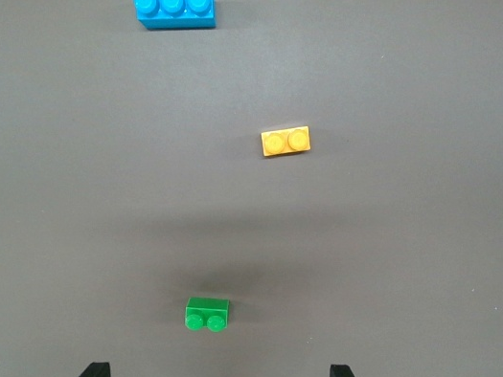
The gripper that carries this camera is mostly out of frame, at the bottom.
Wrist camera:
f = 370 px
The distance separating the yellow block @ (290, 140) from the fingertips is 377 millimeters.
